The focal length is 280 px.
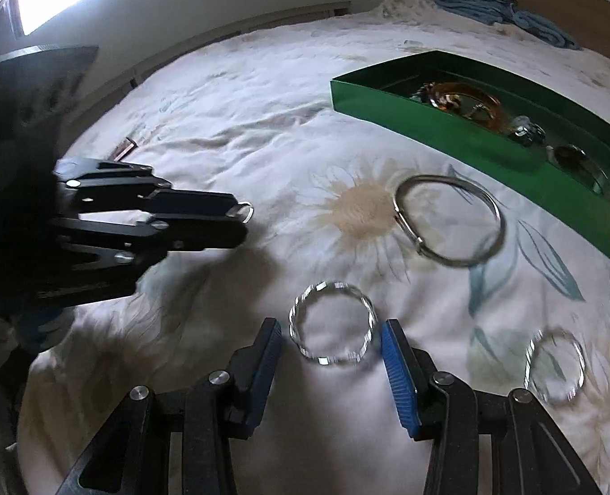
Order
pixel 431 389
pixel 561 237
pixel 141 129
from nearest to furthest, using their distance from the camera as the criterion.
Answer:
pixel 431 389 < pixel 561 237 < pixel 141 129

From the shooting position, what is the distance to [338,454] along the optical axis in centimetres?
8.3

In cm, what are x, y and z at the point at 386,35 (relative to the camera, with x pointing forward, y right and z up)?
(54.9, 19.8, 56.5)

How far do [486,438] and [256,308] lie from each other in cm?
12.0

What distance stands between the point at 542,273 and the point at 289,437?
14.8 cm

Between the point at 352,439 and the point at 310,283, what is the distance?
7.5cm

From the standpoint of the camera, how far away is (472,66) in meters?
0.265

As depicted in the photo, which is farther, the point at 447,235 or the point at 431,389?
the point at 447,235

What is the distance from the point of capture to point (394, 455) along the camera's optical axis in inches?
3.06

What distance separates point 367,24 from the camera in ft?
2.559

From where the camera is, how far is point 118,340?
135 mm

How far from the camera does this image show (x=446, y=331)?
105mm

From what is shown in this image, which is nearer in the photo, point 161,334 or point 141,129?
point 161,334

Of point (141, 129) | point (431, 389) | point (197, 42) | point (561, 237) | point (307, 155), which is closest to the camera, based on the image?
point (431, 389)

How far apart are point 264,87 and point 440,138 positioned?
0.888 ft

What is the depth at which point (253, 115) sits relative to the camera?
27.8 cm

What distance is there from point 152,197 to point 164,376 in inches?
3.81

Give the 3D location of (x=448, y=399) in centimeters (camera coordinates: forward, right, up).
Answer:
(6.2, 4.0, -4.3)

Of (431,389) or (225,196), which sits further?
(225,196)

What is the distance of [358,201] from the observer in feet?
0.530

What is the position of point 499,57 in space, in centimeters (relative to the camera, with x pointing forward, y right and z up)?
(38.3, 40.9, 42.4)

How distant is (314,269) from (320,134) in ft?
0.447

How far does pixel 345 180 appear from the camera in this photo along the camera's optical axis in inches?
6.89
